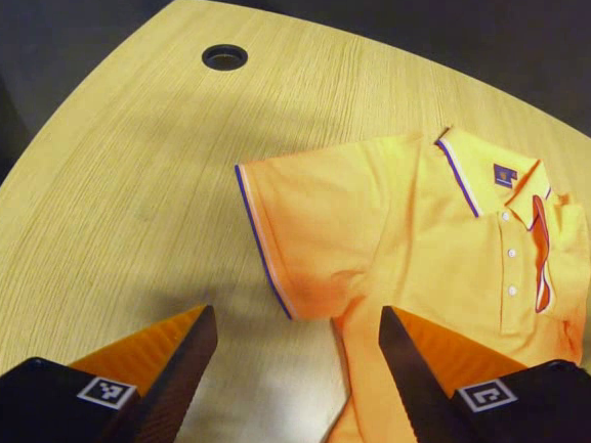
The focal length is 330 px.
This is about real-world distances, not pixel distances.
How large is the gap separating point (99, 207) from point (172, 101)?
0.145m

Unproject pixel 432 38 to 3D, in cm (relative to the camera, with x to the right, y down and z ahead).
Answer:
(19.6, -28.3, 36.1)

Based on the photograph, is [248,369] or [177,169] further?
[177,169]

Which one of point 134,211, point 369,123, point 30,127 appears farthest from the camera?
point 30,127

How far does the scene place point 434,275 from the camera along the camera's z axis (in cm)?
25.9

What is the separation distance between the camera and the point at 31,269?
0.214 metres

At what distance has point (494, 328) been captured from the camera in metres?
0.254

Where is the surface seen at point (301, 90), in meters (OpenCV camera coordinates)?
(0.007, -0.163, 0.334)

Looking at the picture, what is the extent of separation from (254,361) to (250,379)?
1.7cm

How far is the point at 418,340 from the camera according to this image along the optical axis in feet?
0.399

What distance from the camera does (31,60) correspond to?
35.2 centimetres

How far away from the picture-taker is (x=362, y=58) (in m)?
0.375

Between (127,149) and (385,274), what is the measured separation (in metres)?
0.265

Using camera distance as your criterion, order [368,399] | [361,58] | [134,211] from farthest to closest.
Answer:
[361,58] → [134,211] → [368,399]

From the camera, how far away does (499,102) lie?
392 millimetres

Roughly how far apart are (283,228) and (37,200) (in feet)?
0.766

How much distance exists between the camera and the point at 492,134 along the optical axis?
36.0 cm

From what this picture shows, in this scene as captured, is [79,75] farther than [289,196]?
Yes

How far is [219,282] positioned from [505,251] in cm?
27.2

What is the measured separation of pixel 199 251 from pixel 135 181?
0.092m

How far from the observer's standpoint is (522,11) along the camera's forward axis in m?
0.257

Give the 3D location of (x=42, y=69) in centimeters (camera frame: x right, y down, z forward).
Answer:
(-44.1, -27.3, 37.7)

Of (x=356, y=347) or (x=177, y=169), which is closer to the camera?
(x=356, y=347)
